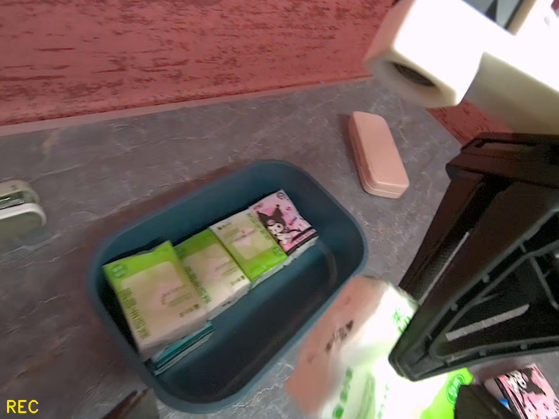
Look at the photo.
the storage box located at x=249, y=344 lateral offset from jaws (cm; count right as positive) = -5.5
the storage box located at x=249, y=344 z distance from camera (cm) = 30.6
